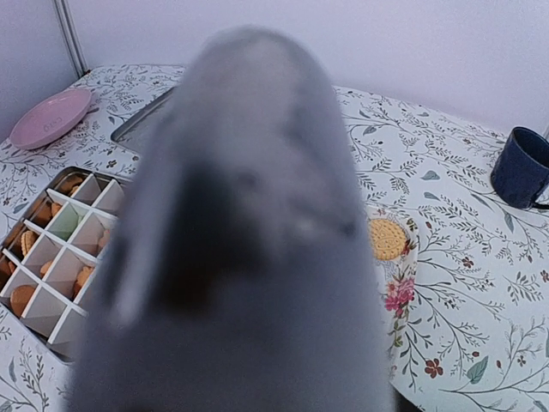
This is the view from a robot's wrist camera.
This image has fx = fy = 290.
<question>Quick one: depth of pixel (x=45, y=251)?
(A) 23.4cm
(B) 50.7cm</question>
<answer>(A)</answer>
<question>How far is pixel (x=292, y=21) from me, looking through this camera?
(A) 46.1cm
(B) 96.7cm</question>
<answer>(A)</answer>
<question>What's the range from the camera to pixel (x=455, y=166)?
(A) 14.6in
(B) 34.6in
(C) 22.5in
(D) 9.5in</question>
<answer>(A)</answer>
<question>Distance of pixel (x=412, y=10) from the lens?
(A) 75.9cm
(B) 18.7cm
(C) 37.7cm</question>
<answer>(C)</answer>
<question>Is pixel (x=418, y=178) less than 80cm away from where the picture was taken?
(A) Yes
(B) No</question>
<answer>(A)</answer>
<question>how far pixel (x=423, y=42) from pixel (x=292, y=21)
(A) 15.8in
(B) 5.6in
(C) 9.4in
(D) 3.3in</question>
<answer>(C)</answer>
